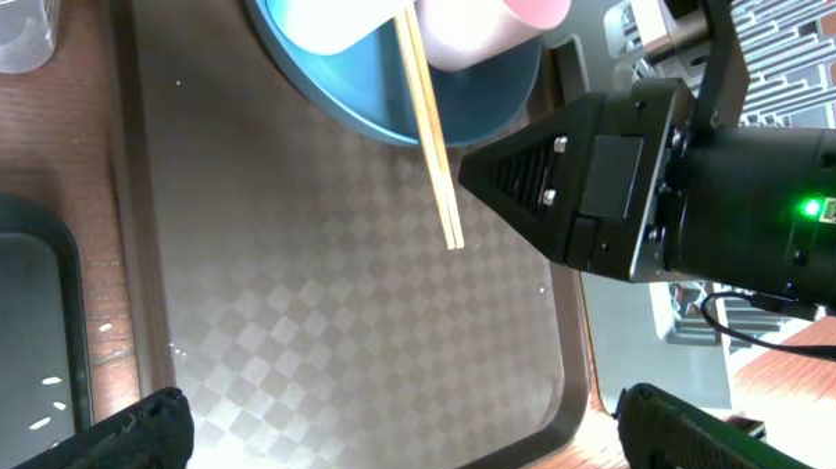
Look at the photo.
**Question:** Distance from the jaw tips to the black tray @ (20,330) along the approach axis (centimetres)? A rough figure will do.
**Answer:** 8 centimetres

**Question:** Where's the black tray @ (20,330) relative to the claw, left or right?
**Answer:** left

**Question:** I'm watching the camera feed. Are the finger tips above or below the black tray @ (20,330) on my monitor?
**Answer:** below

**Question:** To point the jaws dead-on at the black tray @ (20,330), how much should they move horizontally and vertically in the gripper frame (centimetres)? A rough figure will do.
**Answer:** left: 16 centimetres, down: 4 centimetres

